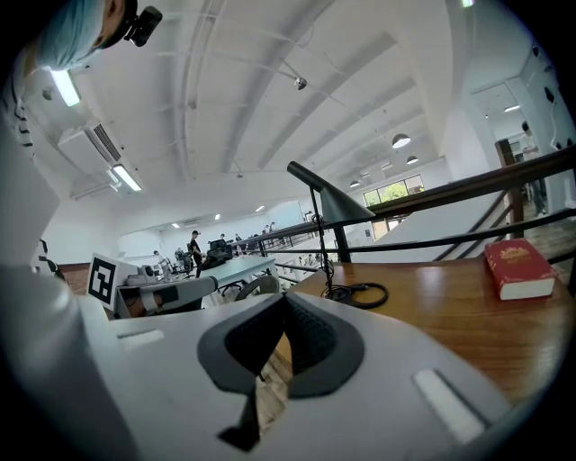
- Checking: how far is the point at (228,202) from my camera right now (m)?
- 4.779 m
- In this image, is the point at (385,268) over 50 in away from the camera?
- No
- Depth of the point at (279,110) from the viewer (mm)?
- 2760 mm
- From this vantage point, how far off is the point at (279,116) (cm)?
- 298.1 cm
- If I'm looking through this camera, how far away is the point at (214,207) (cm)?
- 454.6 cm
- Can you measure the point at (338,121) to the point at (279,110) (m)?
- 2.057 m
